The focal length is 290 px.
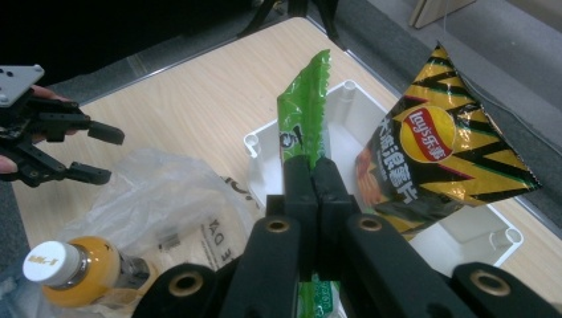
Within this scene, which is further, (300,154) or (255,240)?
(300,154)

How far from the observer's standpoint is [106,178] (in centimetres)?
32.8

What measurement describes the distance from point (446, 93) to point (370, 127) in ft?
0.527

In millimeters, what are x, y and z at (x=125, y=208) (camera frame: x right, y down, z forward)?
(-180, 57, 332)

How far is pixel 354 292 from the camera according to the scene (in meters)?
0.069

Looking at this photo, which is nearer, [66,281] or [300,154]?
[300,154]

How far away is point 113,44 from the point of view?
3.961 feet

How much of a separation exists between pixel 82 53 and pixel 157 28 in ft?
1.036

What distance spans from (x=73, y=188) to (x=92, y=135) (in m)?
0.111

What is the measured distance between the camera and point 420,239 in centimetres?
39.5

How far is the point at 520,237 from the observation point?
1.047ft

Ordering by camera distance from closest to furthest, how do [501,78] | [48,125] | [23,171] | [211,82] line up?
[23,171] → [48,125] → [211,82] → [501,78]

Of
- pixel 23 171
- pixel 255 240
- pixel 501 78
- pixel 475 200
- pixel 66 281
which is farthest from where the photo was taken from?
pixel 501 78

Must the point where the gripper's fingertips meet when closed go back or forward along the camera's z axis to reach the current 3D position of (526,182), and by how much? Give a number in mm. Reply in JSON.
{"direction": "forward", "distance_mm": 101}

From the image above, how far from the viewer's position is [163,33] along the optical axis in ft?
4.264

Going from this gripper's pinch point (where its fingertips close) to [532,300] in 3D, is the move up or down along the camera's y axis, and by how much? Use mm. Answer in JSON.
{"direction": "down", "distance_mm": 18}

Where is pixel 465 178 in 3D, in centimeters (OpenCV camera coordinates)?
(16.4, 1.7, 25.4)

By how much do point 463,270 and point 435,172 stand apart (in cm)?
24.8

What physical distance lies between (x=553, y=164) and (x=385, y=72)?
0.832 meters

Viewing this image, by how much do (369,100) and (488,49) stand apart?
1.627 metres

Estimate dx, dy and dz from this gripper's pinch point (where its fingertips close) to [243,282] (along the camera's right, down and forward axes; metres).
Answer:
(-0.016, 0.016, -0.059)

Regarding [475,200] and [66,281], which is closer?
[66,281]

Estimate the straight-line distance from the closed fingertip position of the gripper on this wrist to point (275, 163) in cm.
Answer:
33.1

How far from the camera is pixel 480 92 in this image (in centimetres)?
142.4

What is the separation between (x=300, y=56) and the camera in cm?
57.0

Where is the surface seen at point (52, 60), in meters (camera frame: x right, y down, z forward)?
(-0.900, -0.391, 1.126)

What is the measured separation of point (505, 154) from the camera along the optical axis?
0.232m
